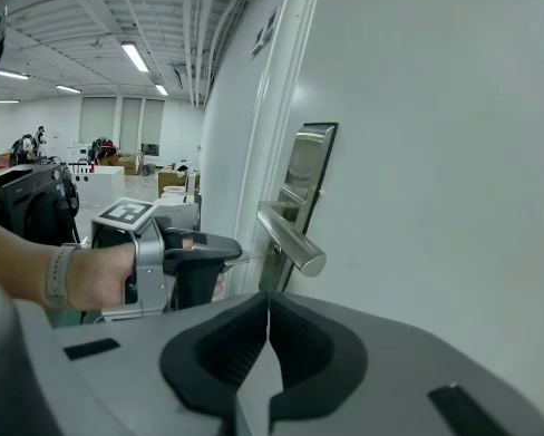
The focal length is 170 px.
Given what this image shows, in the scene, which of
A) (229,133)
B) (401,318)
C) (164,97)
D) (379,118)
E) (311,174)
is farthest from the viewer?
(164,97)

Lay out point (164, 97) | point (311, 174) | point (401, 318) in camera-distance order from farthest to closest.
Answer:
point (164, 97) > point (311, 174) > point (401, 318)

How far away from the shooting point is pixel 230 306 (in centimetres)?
8.7

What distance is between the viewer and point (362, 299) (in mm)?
145

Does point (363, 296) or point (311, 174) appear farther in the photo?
point (311, 174)

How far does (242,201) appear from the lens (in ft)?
1.33

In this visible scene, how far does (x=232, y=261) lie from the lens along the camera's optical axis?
23.2 cm

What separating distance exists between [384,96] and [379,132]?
0.04 m

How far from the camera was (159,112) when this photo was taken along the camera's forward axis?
12.126 feet

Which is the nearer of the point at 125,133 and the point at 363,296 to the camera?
the point at 363,296

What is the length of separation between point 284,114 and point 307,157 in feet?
0.42

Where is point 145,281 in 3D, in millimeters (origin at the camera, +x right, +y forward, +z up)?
(-121, 134, -62)

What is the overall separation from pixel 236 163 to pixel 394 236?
535mm

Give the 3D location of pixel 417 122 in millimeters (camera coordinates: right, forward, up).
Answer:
(115, 96, 75)

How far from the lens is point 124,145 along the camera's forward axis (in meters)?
3.85

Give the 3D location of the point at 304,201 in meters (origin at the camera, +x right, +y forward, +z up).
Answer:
(0.043, 0.217, 0.022)

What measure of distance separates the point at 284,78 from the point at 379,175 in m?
0.27

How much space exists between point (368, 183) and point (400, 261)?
0.248 feet

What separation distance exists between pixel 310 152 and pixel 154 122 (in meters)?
5.55

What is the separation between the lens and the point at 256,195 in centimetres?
36.1

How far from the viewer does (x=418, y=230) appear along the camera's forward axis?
103 mm

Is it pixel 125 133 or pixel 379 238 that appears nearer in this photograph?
pixel 379 238

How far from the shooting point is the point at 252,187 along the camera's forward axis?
0.37 m
